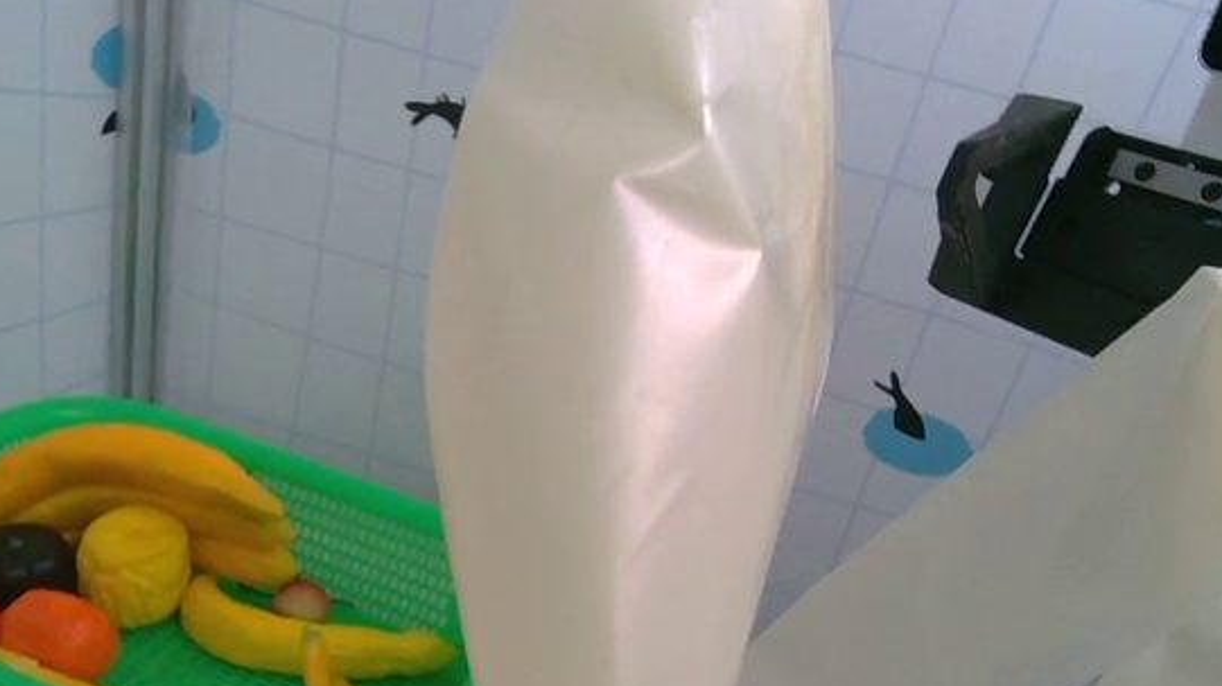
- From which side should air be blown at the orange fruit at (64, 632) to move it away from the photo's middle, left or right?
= right
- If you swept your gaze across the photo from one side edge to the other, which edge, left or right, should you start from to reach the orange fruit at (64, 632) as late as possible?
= right
